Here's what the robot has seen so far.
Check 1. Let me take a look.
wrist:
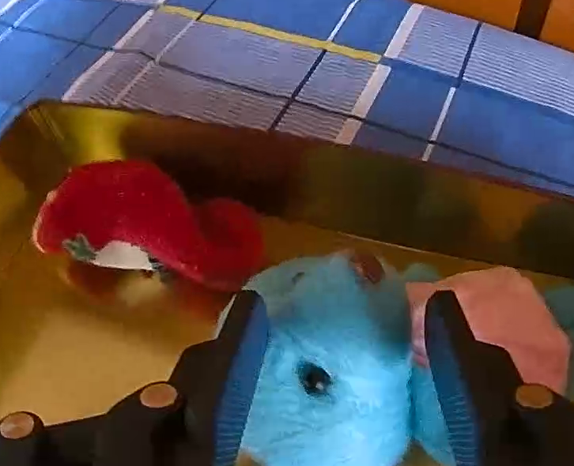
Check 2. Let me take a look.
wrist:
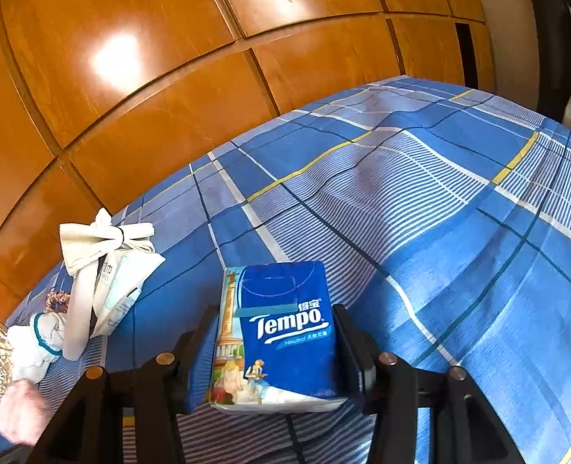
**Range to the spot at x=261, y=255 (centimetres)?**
Roughly 18.1 centimetres.

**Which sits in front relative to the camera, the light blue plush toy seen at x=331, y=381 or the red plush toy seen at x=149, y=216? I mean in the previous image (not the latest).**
The nearer one is the light blue plush toy.

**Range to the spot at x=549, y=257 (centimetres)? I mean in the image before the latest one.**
I'd estimate 16.9 centimetres.

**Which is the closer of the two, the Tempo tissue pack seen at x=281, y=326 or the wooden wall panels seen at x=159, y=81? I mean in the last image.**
The Tempo tissue pack is closer.

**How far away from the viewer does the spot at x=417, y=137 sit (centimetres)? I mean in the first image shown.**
I'd say 23.0 centimetres.

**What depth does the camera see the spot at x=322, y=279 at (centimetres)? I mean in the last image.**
About 12.2 centimetres.

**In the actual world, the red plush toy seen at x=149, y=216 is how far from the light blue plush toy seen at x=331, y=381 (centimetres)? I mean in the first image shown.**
I get 9.5 centimetres.

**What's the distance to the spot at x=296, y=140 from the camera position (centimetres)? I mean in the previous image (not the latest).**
The spot at x=296, y=140 sits about 17.0 centimetres away.

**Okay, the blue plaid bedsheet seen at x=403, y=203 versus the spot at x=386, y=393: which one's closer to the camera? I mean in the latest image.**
The spot at x=386, y=393, I think.

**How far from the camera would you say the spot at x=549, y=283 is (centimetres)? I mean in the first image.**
The camera is 17.4 centimetres from the spot at x=549, y=283.

